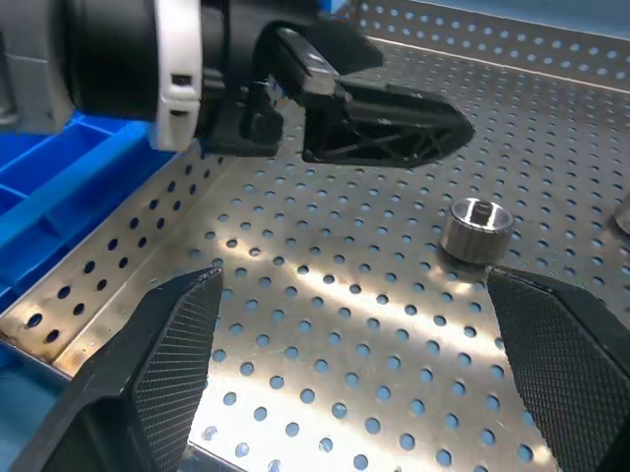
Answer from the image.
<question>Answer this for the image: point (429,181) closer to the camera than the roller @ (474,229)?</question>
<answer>No.</answer>
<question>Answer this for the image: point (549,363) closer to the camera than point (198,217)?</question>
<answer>Yes.</answer>
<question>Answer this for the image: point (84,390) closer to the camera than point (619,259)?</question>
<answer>Yes.</answer>
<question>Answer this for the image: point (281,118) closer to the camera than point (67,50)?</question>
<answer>No.</answer>
